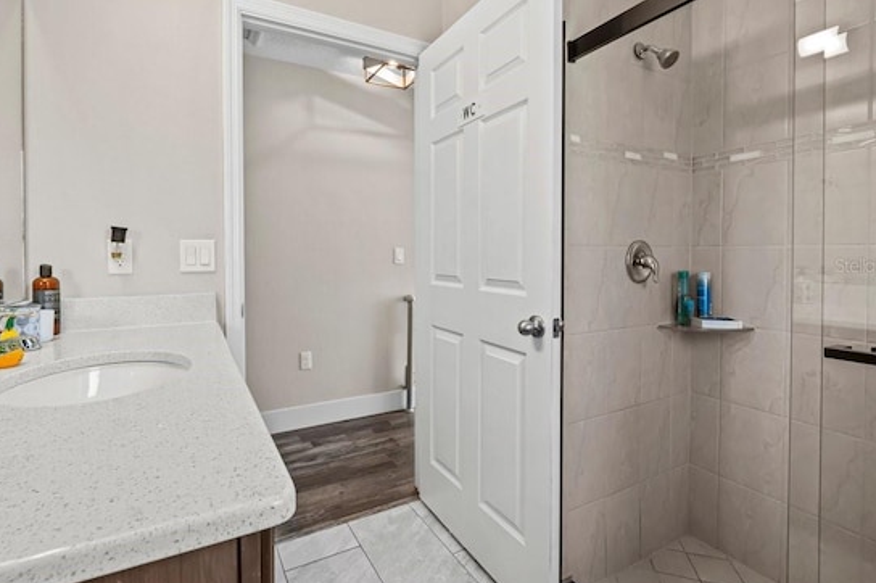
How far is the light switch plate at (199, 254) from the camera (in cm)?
160.4
